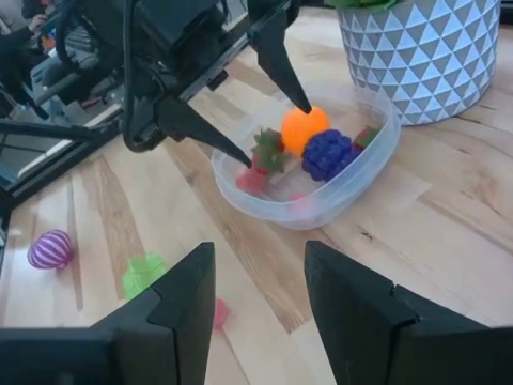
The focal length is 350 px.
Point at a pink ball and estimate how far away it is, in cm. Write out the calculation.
Pixel: (51, 255)
Opposite edges: (50, 231), (50, 267)
Apparent size = 267 - 231 = 36 px
Real size ≈ 4.7 cm
Distance = focal length · real size / apparent size = 350 · 4.7 / 36 = 45.7 cm
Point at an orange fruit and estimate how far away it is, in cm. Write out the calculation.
Pixel: (304, 124)
Opposite edges: (284, 144), (319, 109)
Apparent size = √((319 - 284)² + (144 - 109)²) = 49 px
Real size ≈ 5.2 cm
Distance = focal length · real size / apparent size = 350 · 5.2 / 49 = 37.1 cm
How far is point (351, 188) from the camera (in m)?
0.29
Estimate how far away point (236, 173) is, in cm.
38.7
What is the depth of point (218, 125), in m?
0.54
